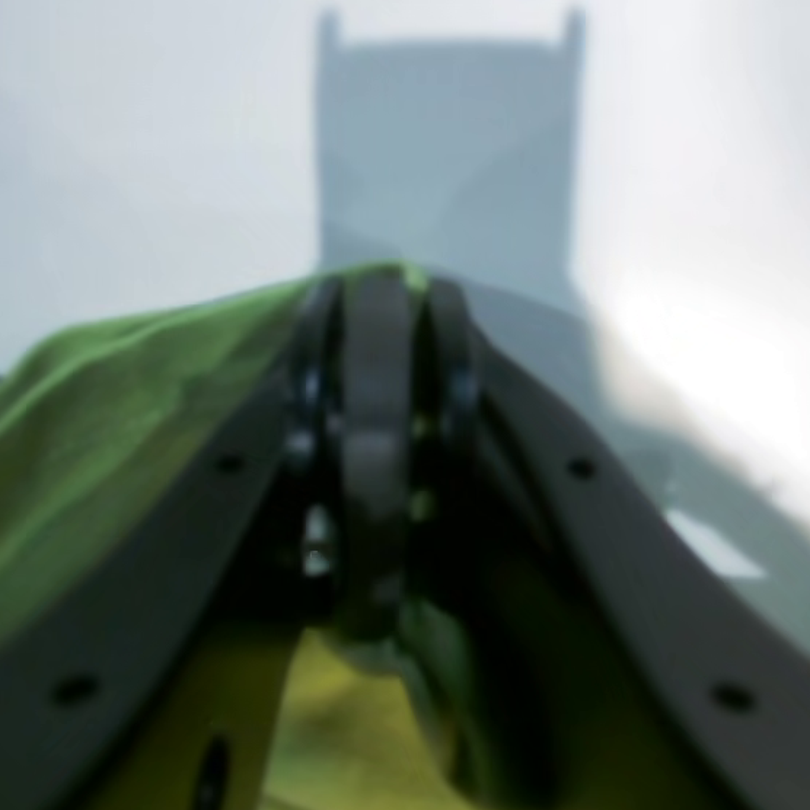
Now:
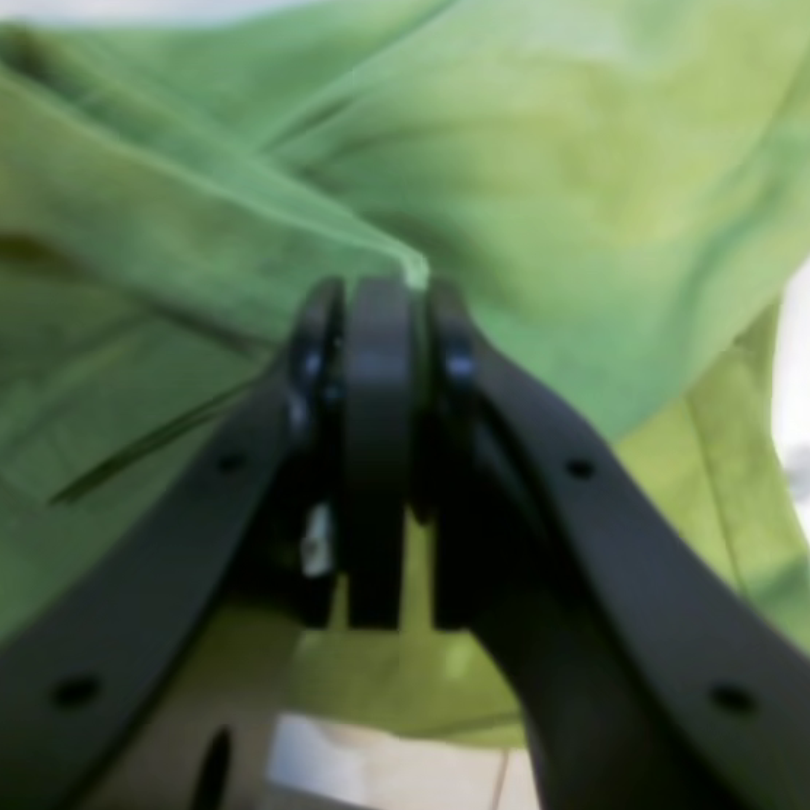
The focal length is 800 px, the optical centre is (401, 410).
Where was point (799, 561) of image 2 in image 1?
out of view
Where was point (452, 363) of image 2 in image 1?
on the gripper
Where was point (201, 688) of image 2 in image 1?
on the gripper
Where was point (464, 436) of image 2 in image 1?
on the gripper
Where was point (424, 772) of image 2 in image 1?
out of view
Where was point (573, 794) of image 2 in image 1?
on the gripper
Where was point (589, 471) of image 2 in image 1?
on the gripper
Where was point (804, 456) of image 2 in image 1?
out of view
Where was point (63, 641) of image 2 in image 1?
on the gripper
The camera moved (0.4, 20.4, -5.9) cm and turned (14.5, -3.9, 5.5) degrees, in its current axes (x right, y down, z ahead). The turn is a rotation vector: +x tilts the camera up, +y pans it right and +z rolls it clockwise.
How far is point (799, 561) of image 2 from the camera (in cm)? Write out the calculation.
In image 1: out of view, so can't triangulate
Depth: about 19.6 cm
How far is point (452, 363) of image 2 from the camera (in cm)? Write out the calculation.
In image 1: it moves with the camera, so can't triangulate
Depth: about 9.5 cm
